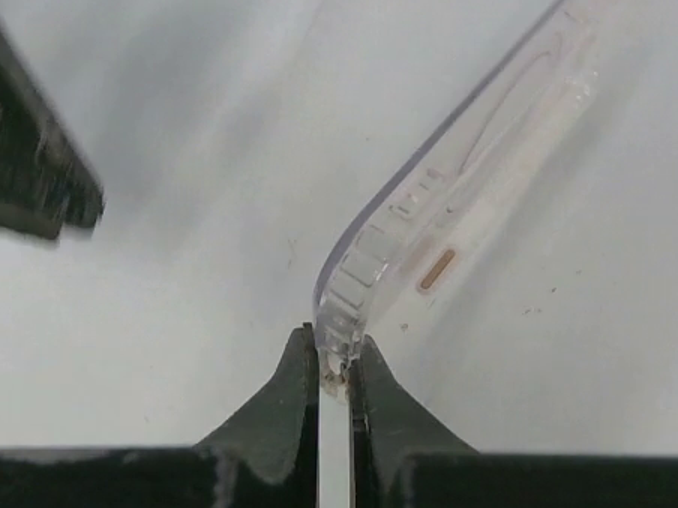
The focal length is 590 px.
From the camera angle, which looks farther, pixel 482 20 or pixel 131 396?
pixel 482 20

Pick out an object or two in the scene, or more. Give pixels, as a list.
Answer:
- clear plastic phone case (486,141)

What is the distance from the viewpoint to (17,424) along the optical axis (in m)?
0.282

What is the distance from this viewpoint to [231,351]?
28.1 centimetres

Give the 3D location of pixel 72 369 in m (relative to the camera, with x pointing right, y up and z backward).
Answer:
(-0.132, -0.057, -0.288)

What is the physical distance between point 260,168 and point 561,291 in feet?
0.535

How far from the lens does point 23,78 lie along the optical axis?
0.135m

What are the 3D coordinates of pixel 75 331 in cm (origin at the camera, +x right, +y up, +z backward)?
(-13.3, -4.0, -29.4)

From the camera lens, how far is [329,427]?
0.092 m

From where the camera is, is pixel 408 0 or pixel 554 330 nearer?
pixel 554 330

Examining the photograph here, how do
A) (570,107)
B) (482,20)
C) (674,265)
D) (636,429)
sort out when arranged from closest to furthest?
(636,429), (674,265), (570,107), (482,20)

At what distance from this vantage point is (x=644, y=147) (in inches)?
11.33

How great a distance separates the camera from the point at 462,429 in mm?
255

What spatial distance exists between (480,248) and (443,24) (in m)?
0.132

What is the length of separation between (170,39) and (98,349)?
0.185m

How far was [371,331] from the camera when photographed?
27.3 centimetres

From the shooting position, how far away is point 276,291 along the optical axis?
0.944ft

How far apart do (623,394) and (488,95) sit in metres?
0.162
